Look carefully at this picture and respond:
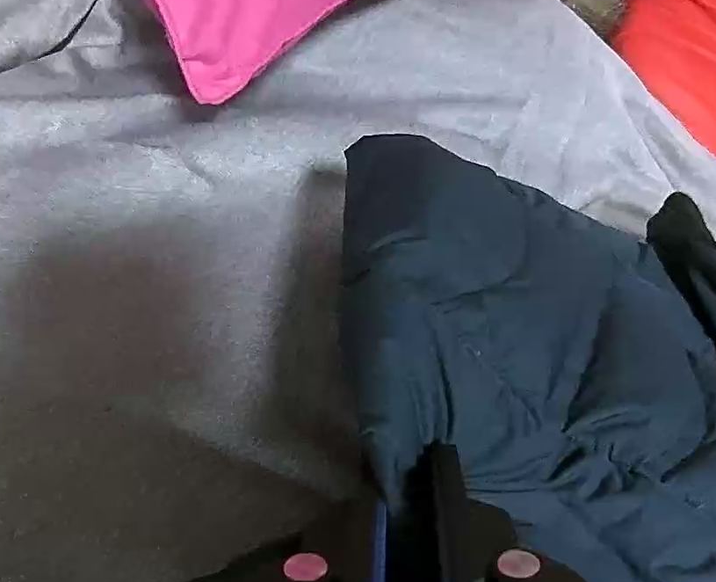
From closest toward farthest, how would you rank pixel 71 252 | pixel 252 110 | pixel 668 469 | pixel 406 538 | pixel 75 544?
1. pixel 406 538
2. pixel 75 544
3. pixel 668 469
4. pixel 71 252
5. pixel 252 110

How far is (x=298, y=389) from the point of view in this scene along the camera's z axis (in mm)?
186

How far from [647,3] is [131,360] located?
2.307 feet

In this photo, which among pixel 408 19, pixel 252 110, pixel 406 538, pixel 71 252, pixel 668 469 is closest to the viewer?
pixel 406 538

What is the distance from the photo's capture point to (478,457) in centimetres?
13.1

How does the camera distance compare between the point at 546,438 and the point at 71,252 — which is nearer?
the point at 546,438

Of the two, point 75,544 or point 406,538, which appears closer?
point 406,538

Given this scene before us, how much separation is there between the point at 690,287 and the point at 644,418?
0.430 feet

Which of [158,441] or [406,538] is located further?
[158,441]

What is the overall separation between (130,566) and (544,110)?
36.5 centimetres

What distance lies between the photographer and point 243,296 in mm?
203

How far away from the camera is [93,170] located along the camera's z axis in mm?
205

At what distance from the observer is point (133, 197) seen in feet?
0.684

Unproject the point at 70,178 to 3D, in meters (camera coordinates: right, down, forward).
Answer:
(-0.121, -0.048, 0.201)

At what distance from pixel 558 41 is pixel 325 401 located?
0.350 m

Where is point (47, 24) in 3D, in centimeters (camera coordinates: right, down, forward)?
(-20.1, -17.2, 27.4)

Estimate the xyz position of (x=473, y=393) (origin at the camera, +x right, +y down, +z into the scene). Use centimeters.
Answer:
(3.0, 2.7, 13.7)

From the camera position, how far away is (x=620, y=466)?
5.65 inches

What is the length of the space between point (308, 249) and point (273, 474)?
0.100 m

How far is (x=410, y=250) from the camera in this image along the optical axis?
16.1 cm

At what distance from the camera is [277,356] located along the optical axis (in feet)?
0.629

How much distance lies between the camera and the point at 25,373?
15.5 cm

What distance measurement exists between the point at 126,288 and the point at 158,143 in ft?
0.238
